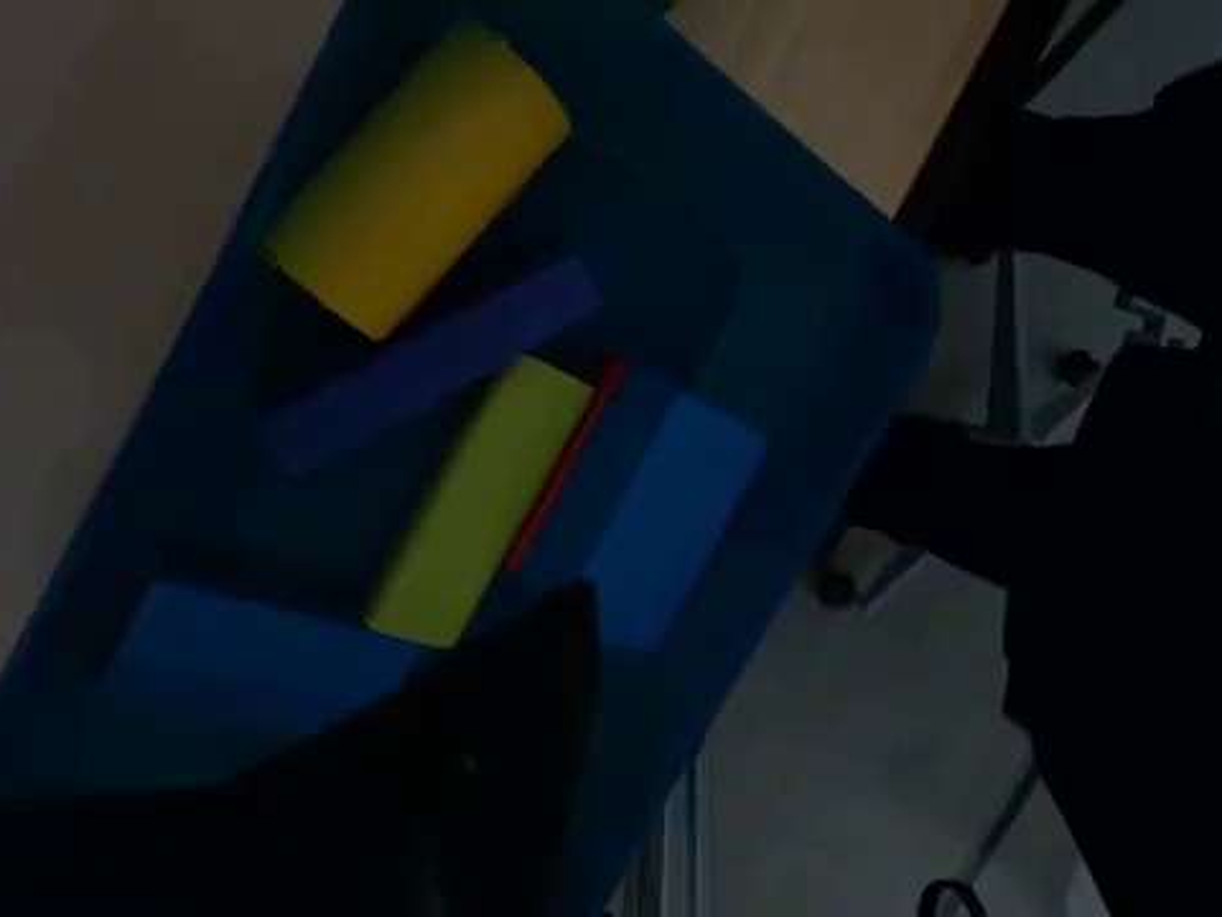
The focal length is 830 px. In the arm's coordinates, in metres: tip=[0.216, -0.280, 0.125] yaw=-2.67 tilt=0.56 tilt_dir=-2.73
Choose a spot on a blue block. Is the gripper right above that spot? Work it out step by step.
Blue block: pixel (490, 332)
Where the gripper would land: (544, 412)
Gap right in the image ≈ -0.012 m
Gap up in the image ≈ 0.021 m
Image right, in the arm's axes = (cos(yaw), sin(yaw)) = (cos(-2.67), sin(-2.67)) = (-0.891, -0.454)
Image up, in the arm's axes = (-sin(yaw), cos(yaw)) = (0.454, -0.891)
Move = gap right · image right + gap up · image up = -0.012 · (-0.891, -0.454) + 0.021 · (0.454, -0.891) = (0.020, -0.013) m
Goal = tip + move = (0.216, -0.280) + (0.020, -0.013) = (0.236, -0.293) m
Length of the move = √(0.020² + (-0.013)²) = 0.024 m
Lined up (within 0.02 m)? 0.024 ≥ 0.02, so no
